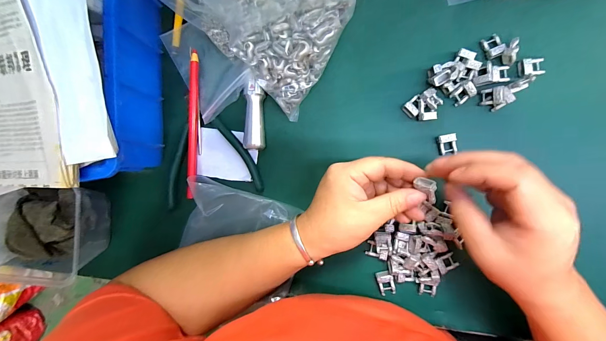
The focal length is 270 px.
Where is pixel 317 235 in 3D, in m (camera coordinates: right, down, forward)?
(0.013, 0.056, 0.235)

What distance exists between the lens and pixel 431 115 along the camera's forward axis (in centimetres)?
28.0

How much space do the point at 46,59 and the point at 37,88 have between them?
25mm

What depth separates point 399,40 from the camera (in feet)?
0.970

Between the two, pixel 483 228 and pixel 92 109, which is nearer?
pixel 483 228

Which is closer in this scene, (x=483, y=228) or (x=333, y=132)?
(x=483, y=228)

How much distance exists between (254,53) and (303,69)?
50mm

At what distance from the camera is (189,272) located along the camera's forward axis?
26.0cm

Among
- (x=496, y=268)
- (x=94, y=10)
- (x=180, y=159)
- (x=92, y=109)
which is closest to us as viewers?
(x=496, y=268)

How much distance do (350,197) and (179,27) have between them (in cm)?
28.4

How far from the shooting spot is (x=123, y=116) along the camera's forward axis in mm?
256

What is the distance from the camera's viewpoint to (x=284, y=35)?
246 millimetres

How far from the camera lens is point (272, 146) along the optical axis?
12.32 inches

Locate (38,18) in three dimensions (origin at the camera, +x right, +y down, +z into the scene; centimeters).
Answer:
(-20.5, -11.8, 21.0)

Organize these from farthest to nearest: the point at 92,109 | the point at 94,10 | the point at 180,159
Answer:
the point at 180,159
the point at 94,10
the point at 92,109

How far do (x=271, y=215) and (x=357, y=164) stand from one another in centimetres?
11.6

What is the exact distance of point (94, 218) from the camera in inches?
12.61

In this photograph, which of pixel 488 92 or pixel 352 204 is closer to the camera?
pixel 352 204

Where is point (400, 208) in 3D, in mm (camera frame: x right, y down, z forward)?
(83, 32, 230)

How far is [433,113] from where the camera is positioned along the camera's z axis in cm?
28.0

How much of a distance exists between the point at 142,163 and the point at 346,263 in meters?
0.249

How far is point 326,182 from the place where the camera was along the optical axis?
23.7 cm

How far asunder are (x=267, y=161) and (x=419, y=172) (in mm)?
163
